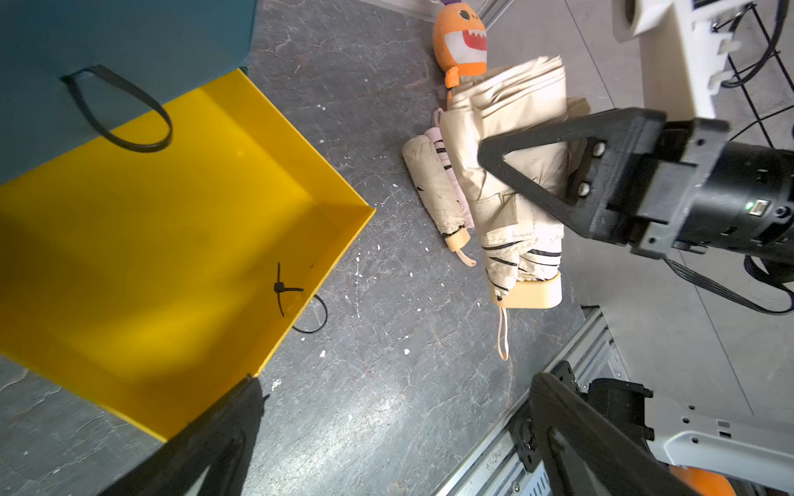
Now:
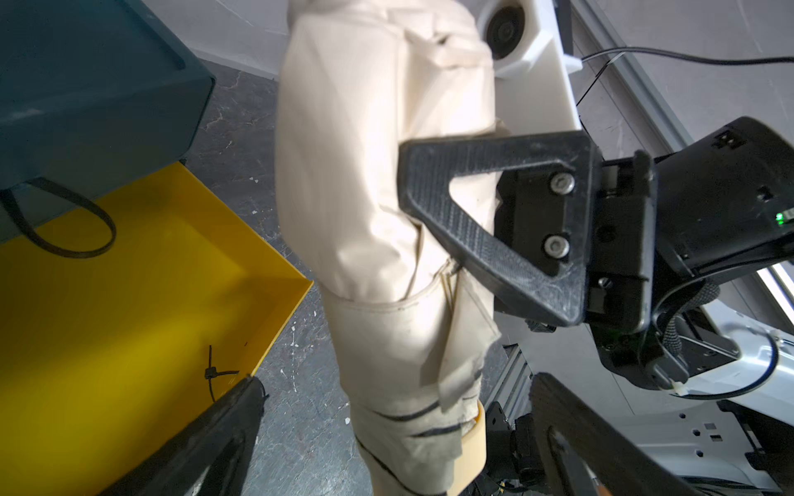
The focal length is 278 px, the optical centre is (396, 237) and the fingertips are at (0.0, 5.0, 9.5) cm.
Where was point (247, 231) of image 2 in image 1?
[315, 156]
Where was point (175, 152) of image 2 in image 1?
[234, 57]
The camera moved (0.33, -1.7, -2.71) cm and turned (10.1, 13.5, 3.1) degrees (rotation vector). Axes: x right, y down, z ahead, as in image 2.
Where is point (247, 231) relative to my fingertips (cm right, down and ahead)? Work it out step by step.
Match in image 1: (315, 156)
Lens distortion: small, but non-square pixels can throw off triangulation
Estimated depth: about 24.2 cm
Right of the camera = (x - centre x) * depth / focal length = (247 - 396) * 24.2 / 278 = -13.0 cm
Down from the camera = (y - centre y) * depth / focal length = (231 - 237) * 24.2 / 278 = -0.5 cm
Offset = (right, down, depth) - fingertips = (-13.0, -0.5, 24.2) - (0.0, 5.0, 9.5) = (-13.0, -5.5, 14.7) cm
If I closed now, would that point be between the fingertips? no
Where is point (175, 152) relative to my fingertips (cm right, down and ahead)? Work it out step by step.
Match in image 1: (234, 57)
Lens distortion: small, but non-square pixels can throw off triangulation
Estimated depth: about 19.1 cm
Right of the camera: about -15.2 cm
Down from the camera: about -5.5 cm
Offset = (right, down, depth) - fingertips = (-15.2, -5.5, 19.1) - (0.0, 5.0, 9.5) = (-15.2, -10.5, 9.6) cm
If I closed now, would that point be between the fingertips? no
